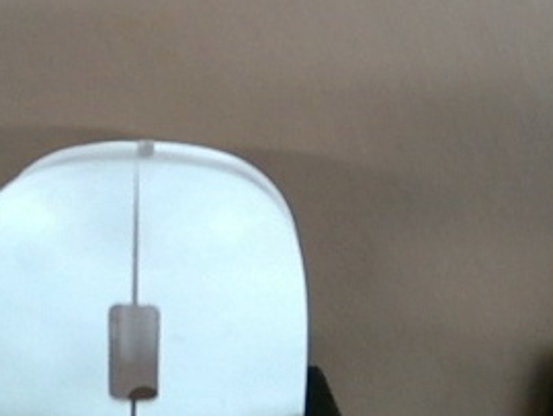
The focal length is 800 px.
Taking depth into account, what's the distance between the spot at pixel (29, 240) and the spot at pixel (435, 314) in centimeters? around 8.9 centimetres
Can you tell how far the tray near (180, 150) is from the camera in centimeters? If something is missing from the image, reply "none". none
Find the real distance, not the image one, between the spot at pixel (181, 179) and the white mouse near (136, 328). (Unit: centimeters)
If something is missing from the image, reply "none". around 2.5 centimetres
